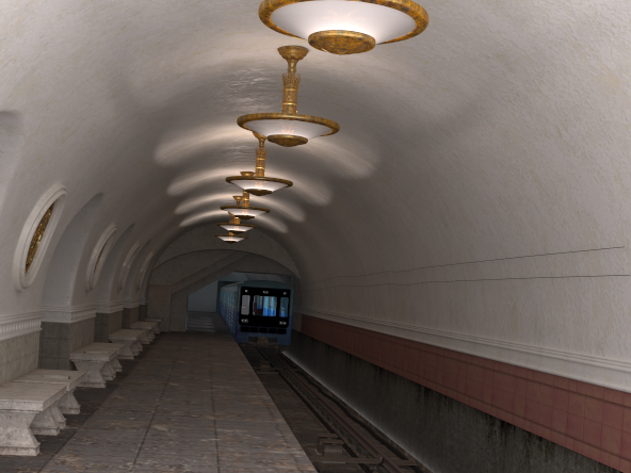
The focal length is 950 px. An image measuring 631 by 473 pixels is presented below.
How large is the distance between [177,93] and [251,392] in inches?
246

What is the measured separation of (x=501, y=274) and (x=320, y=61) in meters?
3.39

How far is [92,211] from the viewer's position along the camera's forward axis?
544 inches

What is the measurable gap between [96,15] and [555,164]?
4.15 meters

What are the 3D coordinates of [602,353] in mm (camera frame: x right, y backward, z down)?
(2571, -8454, 1046)

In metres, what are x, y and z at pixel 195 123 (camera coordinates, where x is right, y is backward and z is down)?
(-1.59, -12.62, -1.50)

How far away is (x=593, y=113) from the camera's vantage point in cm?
723

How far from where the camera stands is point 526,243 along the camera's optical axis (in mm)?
10045

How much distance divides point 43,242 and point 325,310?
17430mm

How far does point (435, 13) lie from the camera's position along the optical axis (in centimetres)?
750

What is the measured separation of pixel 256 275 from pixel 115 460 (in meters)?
49.5

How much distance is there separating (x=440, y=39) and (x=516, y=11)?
127cm

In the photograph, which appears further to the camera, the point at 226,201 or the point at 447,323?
the point at 226,201

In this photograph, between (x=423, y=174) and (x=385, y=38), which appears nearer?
(x=385, y=38)

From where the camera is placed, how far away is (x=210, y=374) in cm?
1793

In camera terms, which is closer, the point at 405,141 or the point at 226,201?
the point at 405,141

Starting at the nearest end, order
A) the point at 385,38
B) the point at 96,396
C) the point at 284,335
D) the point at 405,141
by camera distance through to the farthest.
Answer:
the point at 385,38
the point at 405,141
the point at 96,396
the point at 284,335

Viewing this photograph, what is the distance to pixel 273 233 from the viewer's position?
31.7 meters

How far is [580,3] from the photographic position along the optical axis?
6.17m

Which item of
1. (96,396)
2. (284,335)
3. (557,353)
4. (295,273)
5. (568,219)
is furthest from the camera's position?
(284,335)

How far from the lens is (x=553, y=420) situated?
949 cm

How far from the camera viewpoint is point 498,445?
11.5 meters

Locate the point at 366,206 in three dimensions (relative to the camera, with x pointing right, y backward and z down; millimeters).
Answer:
(881, -16530, -524)
